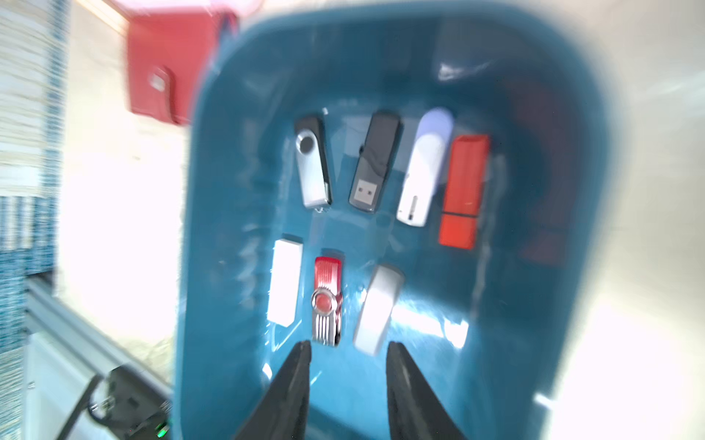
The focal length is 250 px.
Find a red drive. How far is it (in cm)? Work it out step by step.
Position in the image: (471, 147)
Edges: (446, 187), (481, 192)
Apparent size = √((481 - 446)² + (192 - 187)²) = 35 px
True size ≈ 1.8 cm
Distance = focal length × true size / apparent size = 250 × 1.8 / 35 = 12.9 cm
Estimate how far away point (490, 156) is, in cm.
13.2
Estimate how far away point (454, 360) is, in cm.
14.5
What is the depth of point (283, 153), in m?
0.17
